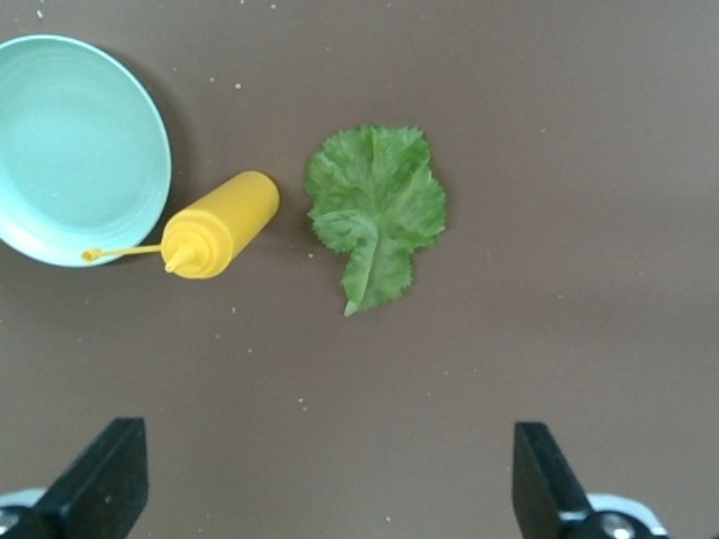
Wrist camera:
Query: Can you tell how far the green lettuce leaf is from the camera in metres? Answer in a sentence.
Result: It's about 0.521 metres away.
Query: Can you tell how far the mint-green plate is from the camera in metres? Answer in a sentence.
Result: It's about 0.545 metres away.
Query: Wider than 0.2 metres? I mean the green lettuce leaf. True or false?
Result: False.
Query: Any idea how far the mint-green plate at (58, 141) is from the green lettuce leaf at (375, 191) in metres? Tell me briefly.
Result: Looks like 0.282 metres.
